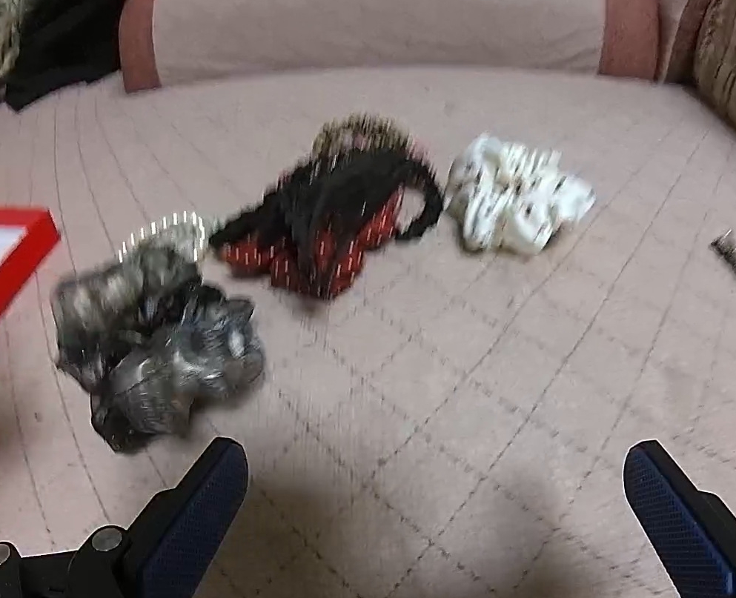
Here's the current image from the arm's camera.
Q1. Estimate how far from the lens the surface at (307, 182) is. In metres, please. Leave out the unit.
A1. 0.228

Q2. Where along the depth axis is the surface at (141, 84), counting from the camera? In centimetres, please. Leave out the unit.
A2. 57.6

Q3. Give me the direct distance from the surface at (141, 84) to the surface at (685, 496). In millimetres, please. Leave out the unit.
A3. 750

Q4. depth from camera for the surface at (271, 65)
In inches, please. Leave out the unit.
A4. 21.8

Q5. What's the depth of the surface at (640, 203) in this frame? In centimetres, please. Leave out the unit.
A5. 28.0

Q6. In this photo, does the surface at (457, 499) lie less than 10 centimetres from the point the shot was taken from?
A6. no

